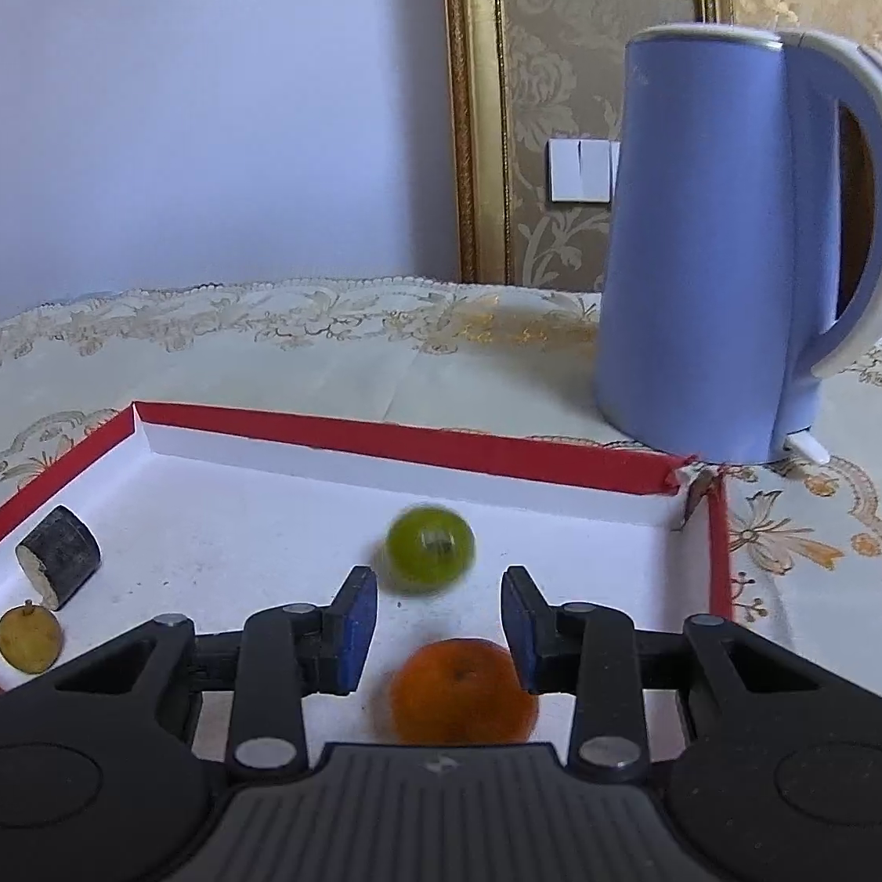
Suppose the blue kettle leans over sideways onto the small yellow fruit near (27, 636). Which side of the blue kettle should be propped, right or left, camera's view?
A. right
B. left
B
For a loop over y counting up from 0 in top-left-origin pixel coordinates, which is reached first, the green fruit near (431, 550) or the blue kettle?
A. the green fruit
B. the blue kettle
B
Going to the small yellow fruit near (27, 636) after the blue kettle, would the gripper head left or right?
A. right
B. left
B
